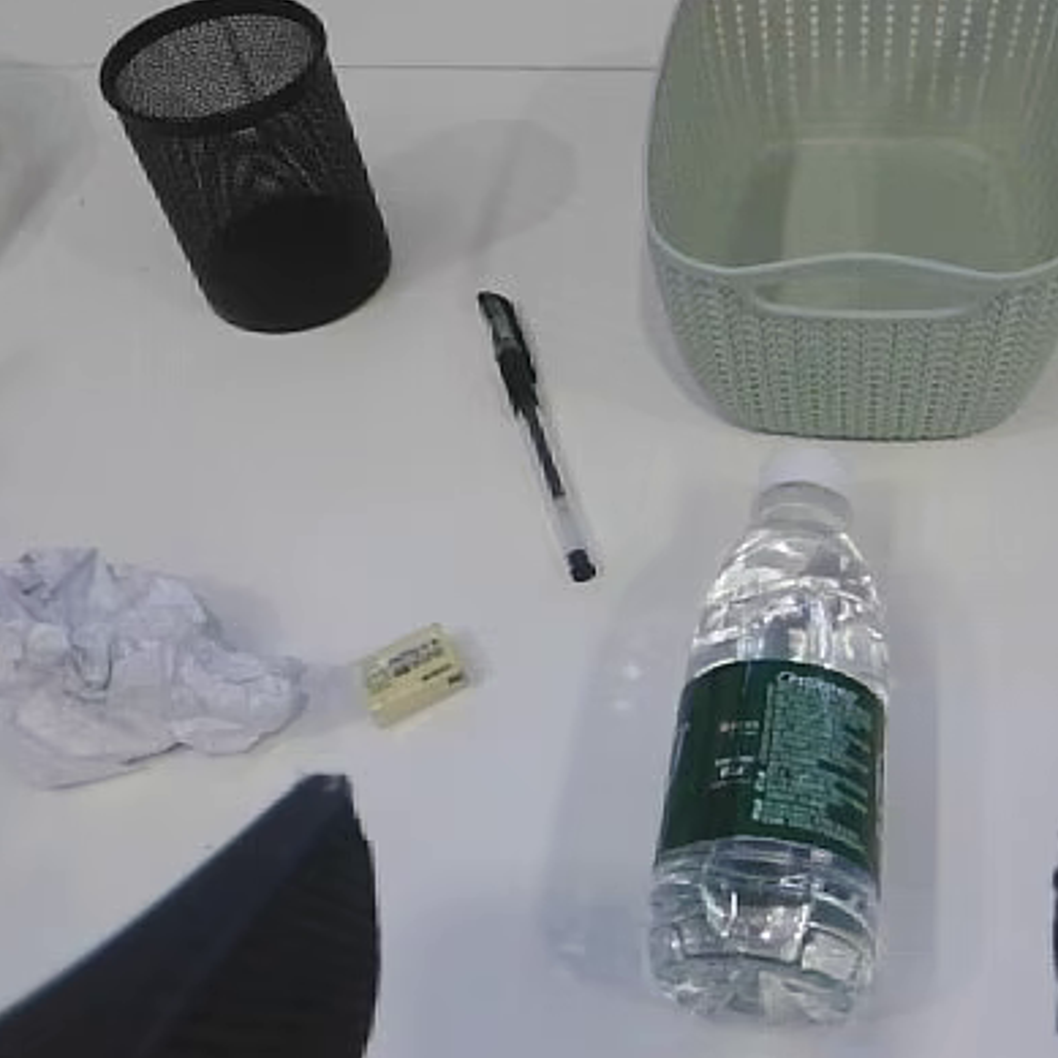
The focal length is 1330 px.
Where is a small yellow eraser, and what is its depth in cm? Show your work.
Pixel: (417, 673)
Edges: (365, 696), (455, 651)
Size in pixels = sqrt((455 - 365)^2 + (696 - 651)^2) = 101 px
Real size: about 3.1 cm
Depth = focal length * real size / size in pixels = 1330 * 3.1 / 101 = 40.8 cm
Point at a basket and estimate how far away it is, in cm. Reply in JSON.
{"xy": [874, 137], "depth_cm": 59.4}
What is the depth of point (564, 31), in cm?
67.1
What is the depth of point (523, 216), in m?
0.586
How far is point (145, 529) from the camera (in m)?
0.490
